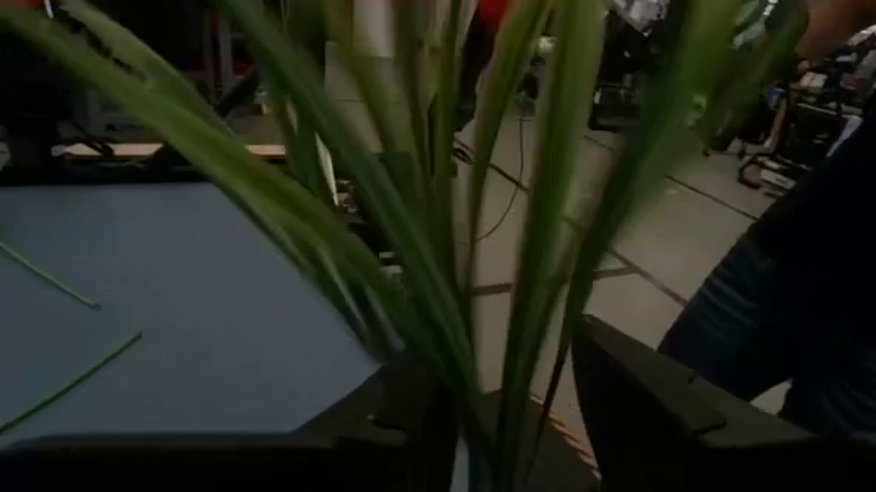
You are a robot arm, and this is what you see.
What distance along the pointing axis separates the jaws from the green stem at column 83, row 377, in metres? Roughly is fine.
about 0.23 m
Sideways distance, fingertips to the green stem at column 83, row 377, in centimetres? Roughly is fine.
left by 33 cm
